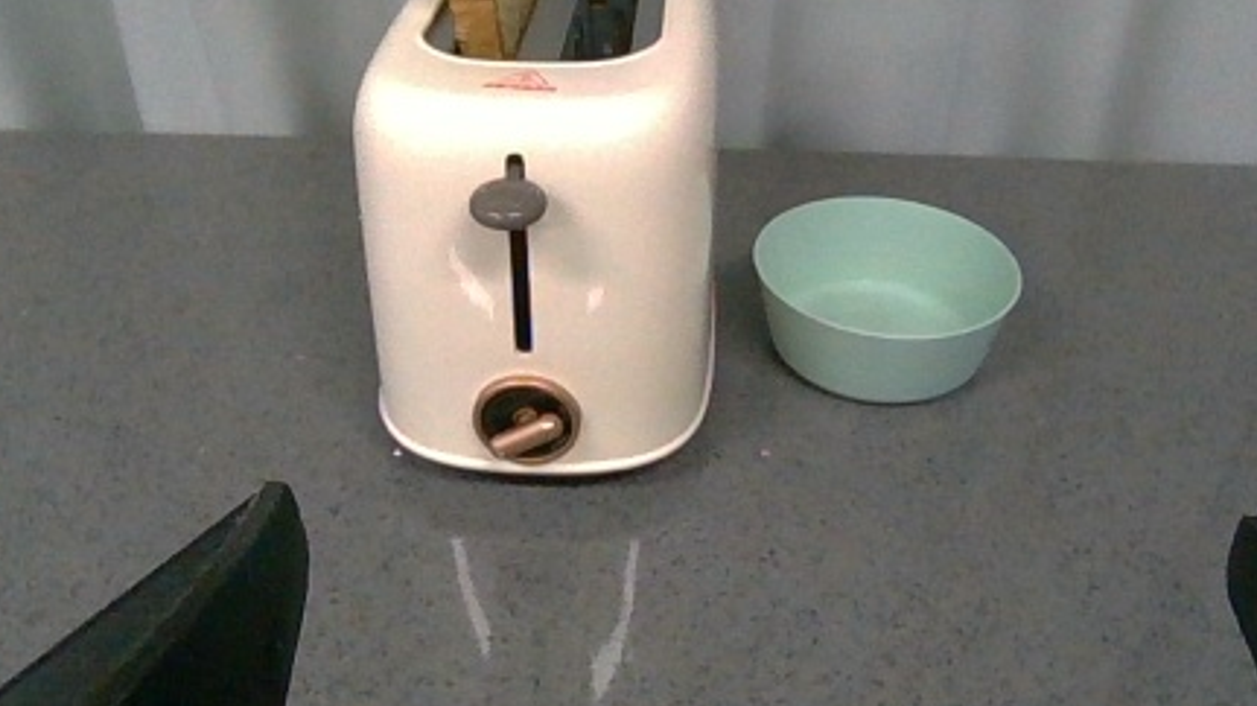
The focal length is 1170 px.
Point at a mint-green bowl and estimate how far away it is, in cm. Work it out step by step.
Pixel: (893, 293)
Opposite edges: (765, 299), (1016, 299)
Apparent size = 1016 - 765 = 251 px
Physical size ≈ 11.3 cm
Distance = focal length * physical size / apparent size = 1170 * 11.3 / 251 = 52.7 cm
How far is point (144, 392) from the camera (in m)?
0.507
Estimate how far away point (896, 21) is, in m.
0.687
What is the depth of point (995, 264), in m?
0.535
